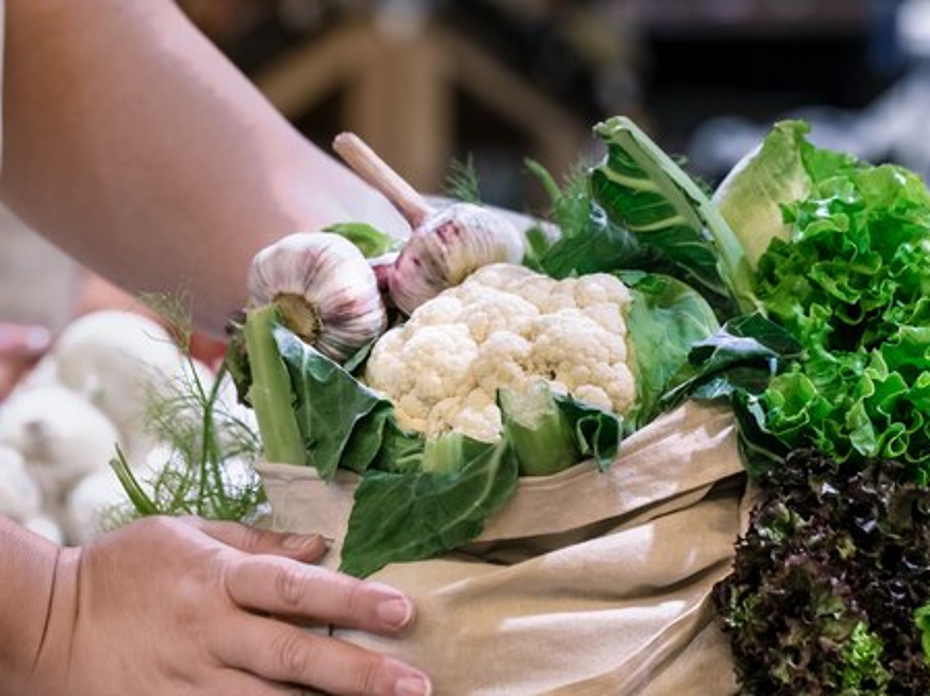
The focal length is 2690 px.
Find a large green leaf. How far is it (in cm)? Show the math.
Location: (670, 214)
Opposite edges: (595, 127), (752, 309)
Size in pixels = √((752 - 595)² + (309 - 127)²) = 240 px
Actual size ≈ 13.3 cm
Distance = focal length · actual size / size in pixels = 2690 · 13.3 / 240 = 149.1 cm
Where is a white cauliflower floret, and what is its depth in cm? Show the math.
Location: (506, 349)
Opposite edges: (367, 378), (624, 324)
Size in pixels = √((624 - 367)² + (378 - 324)²) = 263 px
Actual size ≈ 13.9 cm
Distance = focal length · actual size / size in pixels = 2690 · 13.9 / 263 = 142.2 cm
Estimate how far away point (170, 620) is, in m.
1.38
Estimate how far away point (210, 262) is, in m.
1.86
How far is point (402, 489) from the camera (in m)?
1.38
